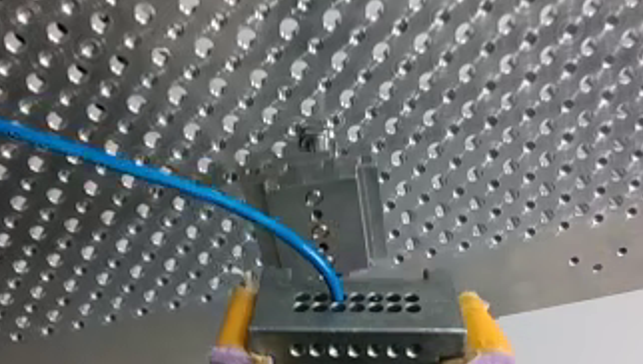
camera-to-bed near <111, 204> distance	bed not visible
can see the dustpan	no
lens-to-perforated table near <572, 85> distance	30.4 cm
